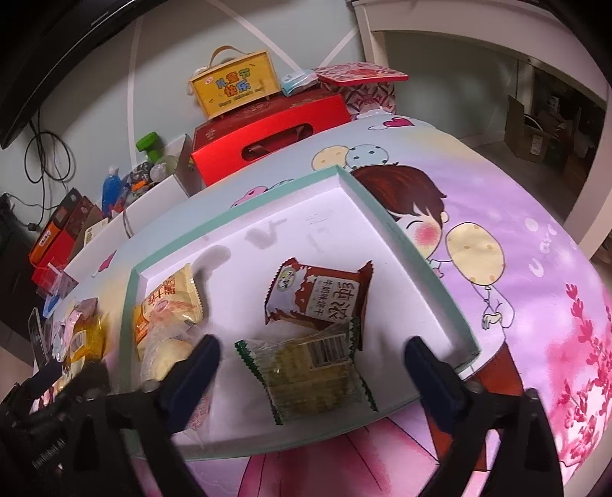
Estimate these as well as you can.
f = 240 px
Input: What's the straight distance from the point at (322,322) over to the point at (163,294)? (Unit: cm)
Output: 14.5 cm.
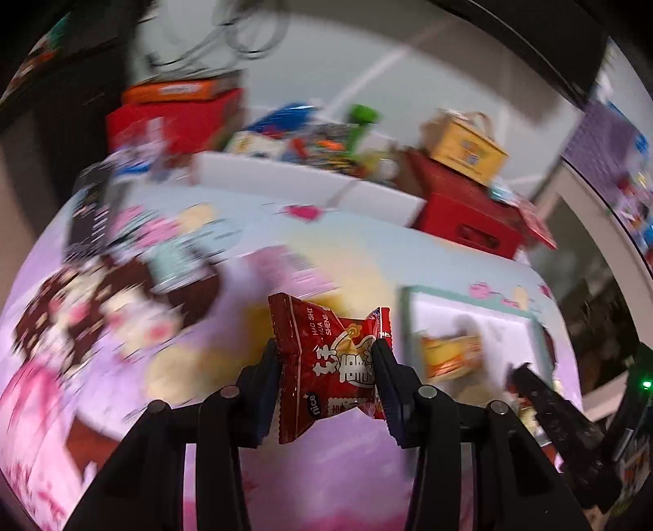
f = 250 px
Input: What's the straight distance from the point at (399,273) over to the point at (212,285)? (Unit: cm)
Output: 24.8 cm.
